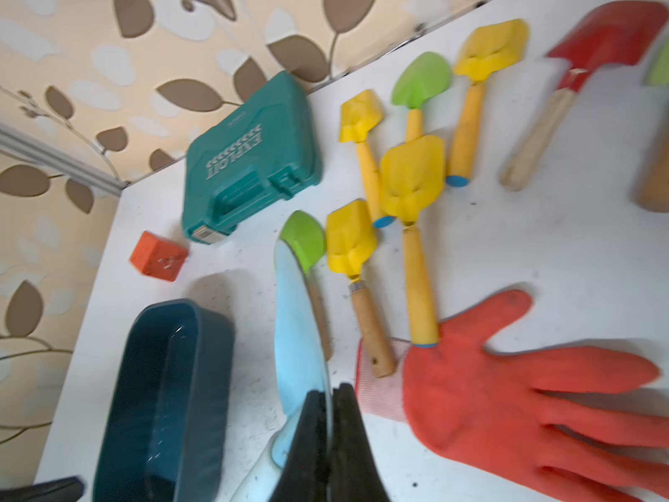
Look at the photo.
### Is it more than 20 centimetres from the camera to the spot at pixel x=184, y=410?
Yes.

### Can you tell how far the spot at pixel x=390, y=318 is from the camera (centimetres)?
The depth is 29.7 centimetres.

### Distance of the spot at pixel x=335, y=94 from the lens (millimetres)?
437 millimetres.

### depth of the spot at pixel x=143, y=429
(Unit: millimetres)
It's roughly 401 millimetres from the lens.

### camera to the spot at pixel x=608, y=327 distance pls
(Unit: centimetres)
That's 22.0 centimetres.

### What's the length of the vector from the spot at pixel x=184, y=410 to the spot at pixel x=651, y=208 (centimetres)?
Approximately 54.2 centimetres.

